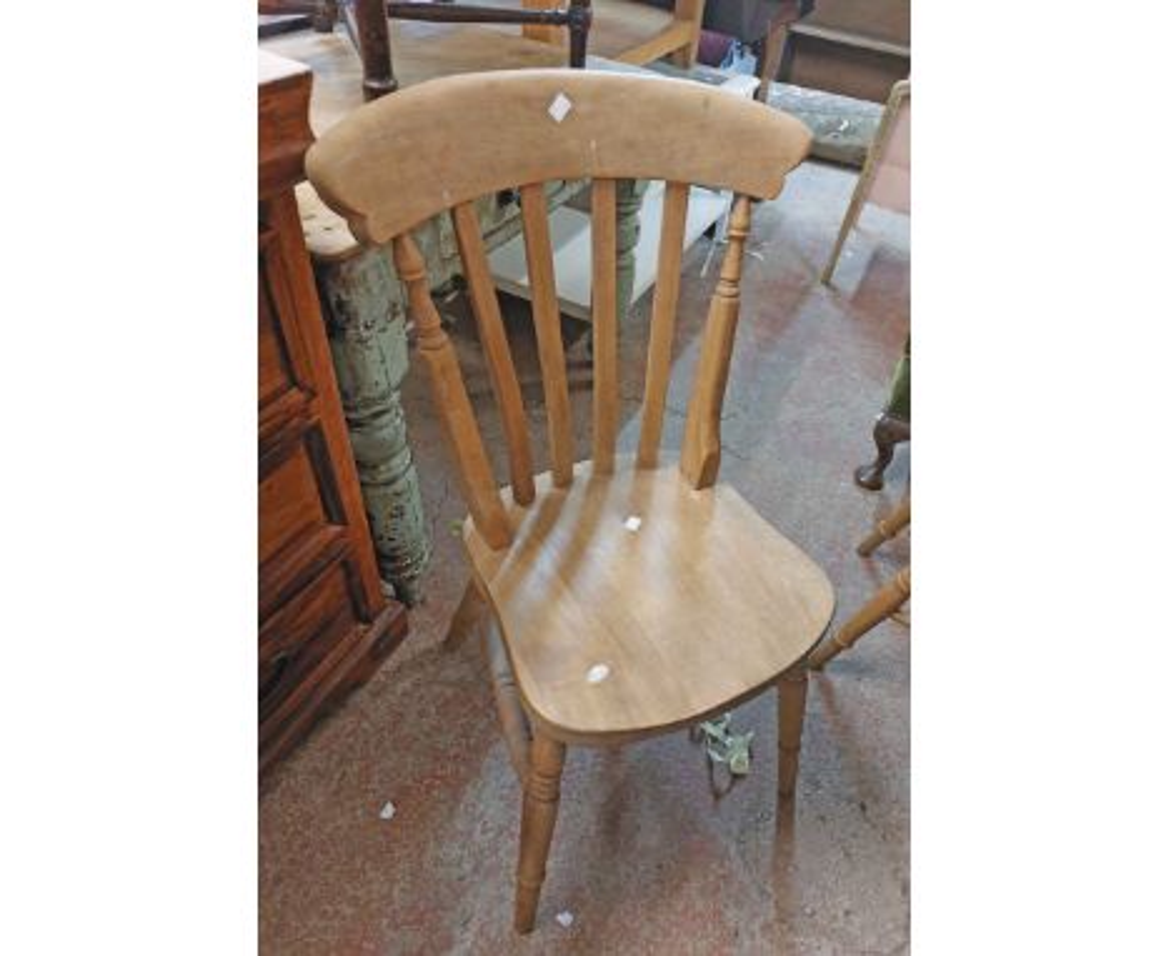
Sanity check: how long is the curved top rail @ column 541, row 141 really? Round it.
47 centimetres

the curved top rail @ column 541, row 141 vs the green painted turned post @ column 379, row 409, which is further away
the green painted turned post

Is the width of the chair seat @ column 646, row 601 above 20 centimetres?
yes

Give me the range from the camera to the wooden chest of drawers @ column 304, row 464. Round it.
108 centimetres

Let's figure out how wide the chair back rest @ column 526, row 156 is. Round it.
42 centimetres

